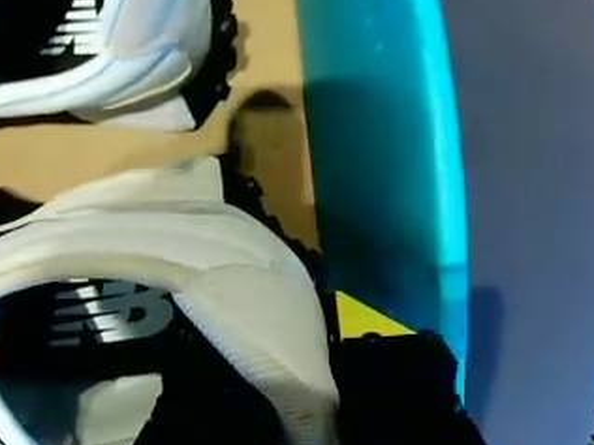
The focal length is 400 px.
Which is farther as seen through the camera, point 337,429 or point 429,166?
point 429,166

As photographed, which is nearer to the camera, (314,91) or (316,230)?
(314,91)

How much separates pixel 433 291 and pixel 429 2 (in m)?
0.082

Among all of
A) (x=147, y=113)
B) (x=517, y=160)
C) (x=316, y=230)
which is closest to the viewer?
(x=147, y=113)

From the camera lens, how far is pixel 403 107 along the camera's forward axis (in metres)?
0.109

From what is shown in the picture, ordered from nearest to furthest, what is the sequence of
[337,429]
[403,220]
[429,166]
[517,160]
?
[337,429], [429,166], [403,220], [517,160]

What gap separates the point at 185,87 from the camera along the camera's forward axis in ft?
0.565

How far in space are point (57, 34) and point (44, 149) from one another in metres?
0.074

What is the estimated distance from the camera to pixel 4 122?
0.624ft

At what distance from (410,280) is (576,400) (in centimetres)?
38.3

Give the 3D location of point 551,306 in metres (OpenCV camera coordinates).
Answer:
(0.217, 0.084, 0.289)

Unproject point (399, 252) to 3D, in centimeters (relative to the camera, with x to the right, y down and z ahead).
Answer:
(3.4, 1.1, 13.0)

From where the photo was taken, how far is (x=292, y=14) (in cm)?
21.0

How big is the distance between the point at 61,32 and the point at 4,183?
0.346 feet

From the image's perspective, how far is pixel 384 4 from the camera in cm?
10.5

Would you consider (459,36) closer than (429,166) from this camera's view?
No

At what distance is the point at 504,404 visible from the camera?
0.974 ft

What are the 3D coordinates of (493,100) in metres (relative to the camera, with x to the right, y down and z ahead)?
(0.143, -0.084, 0.252)

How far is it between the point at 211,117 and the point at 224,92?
17 mm

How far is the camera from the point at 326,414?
78mm

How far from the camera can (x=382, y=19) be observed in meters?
0.110

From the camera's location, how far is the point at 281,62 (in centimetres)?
21.4

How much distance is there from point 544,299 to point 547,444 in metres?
0.205
